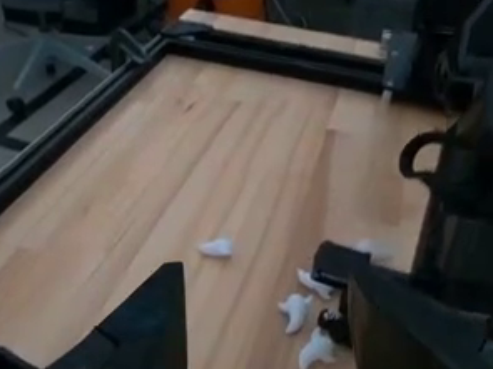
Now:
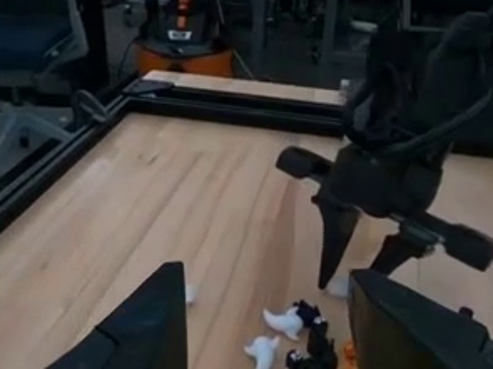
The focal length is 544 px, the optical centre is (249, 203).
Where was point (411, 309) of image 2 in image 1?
on the gripper
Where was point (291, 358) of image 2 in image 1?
[323, 317]
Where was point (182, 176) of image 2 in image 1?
[220, 125]
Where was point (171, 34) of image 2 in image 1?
out of view
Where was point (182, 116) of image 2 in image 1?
[220, 61]
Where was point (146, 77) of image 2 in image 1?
[183, 17]
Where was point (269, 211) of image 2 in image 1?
[305, 167]
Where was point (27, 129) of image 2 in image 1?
[54, 56]
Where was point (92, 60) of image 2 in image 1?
out of view
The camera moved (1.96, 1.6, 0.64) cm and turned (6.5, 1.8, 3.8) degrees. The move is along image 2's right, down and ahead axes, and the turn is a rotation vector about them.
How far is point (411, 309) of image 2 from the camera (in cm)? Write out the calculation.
Match in image 1: it moves with the camera, so can't triangulate
Estimated depth ≈ 8.7 cm
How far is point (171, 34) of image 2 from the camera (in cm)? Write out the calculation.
Match in image 1: out of view, so can't triangulate
Estimated depth ≈ 266.2 cm
